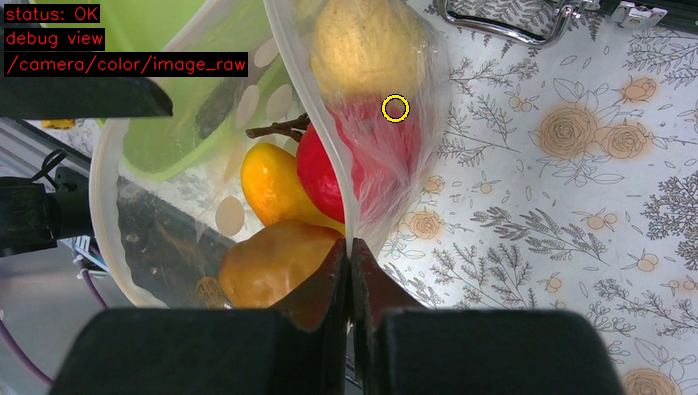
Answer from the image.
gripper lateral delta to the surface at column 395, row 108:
25 millimeters right
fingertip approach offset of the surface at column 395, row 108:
85 millimeters
